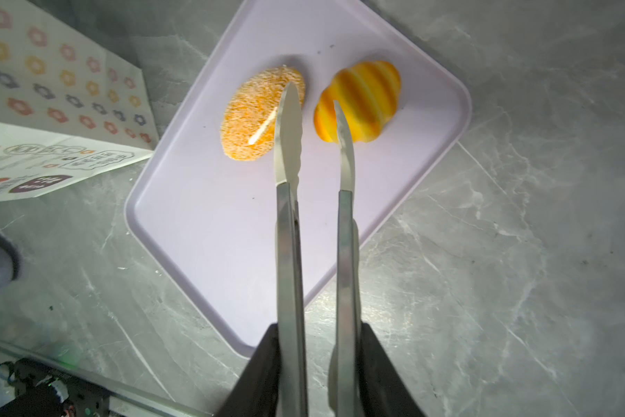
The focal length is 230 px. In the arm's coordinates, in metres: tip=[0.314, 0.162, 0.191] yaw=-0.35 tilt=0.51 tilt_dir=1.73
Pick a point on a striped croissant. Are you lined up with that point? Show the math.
Striped croissant: at (366, 86)
Where the gripper would land: (315, 334)
Offset right in the image ≈ 0.012 m
Offset up in the image ≈ 0.142 m
Image right, in the arm's axes = (cos(yaw), sin(yaw)) = (cos(-0.35), sin(-0.35)) = (0.939, -0.343)
Image up, in the arm's axes = (-sin(yaw), cos(yaw)) = (0.343, 0.939)
Move = offset right · image right + offset up · image up = 0.012 · (0.939, -0.343) + 0.142 · (0.343, 0.939) = (0.060, 0.129) m
Goal = tip + move = (0.314, 0.162) + (0.060, 0.129) = (0.374, 0.291) m
Length of the move = √(0.060² + 0.129²) = 0.142 m
Lined up (within 0.02 m)? 0.142 ≥ 0.02, so no
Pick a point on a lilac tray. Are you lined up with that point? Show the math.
Lilac tray: at (199, 212)
Where the gripper would land: (315, 334)
Offset right in the image ≈ -0.203 m
Offset up in the image ≈ 0.031 m
Image right, in the arm's axes = (cos(yaw), sin(yaw)) = (cos(-0.35), sin(-0.35)) = (0.939, -0.343)
Image up, in the arm's axes = (-sin(yaw), cos(yaw)) = (0.343, 0.939)
Move = offset right · image right + offset up · image up = -0.203 · (0.939, -0.343) + 0.031 · (0.343, 0.939) = (-0.180, 0.099) m
Goal = tip + move = (0.314, 0.162) + (-0.180, 0.099) = (0.134, 0.261) m
Length of the move = √((-0.180)² + 0.099²) = 0.205 m
Lined up (within 0.02 m)? 0.205 ≥ 0.02, so no
